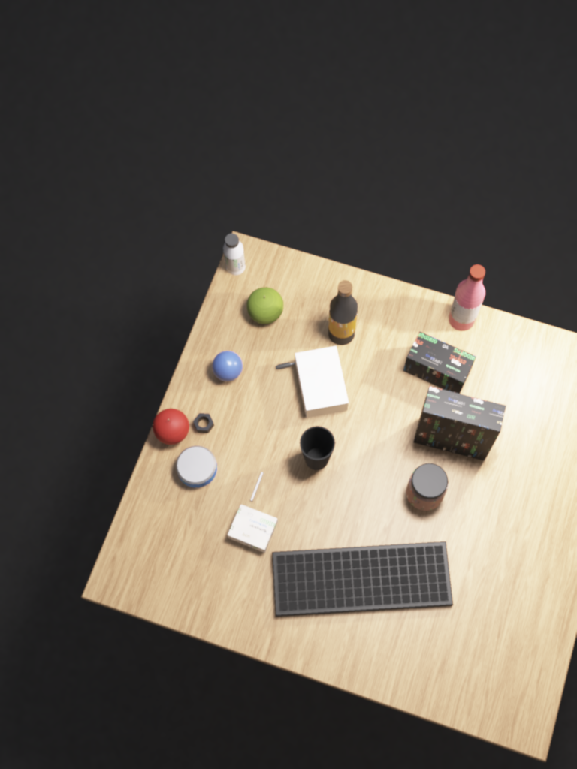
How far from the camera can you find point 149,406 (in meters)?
3.116

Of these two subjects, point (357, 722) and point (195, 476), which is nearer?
point (195, 476)

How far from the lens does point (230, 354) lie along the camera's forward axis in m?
2.223

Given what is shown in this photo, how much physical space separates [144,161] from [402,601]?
192.8 centimetres

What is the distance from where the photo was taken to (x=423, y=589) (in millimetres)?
2081

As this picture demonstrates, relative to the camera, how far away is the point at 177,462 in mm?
2167

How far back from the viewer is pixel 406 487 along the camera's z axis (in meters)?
2.166

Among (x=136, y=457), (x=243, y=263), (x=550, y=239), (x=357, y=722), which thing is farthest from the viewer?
(x=550, y=239)

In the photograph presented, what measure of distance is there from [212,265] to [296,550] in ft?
4.582

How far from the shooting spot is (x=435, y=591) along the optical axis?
2079mm

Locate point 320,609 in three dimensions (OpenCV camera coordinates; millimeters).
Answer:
(64, 452, 2072)

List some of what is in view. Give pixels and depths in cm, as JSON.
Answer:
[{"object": "box", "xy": [321, 381], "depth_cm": 221.0}, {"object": "bottle", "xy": [342, 315], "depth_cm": 215.6}]

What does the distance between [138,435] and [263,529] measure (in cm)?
105.4

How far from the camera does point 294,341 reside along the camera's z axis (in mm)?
2300

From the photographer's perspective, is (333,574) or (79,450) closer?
(333,574)

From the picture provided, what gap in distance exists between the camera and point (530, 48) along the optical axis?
11.712ft

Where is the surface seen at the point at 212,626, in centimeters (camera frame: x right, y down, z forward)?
(-15.3, 48.8, 207.7)

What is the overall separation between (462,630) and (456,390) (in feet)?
1.658
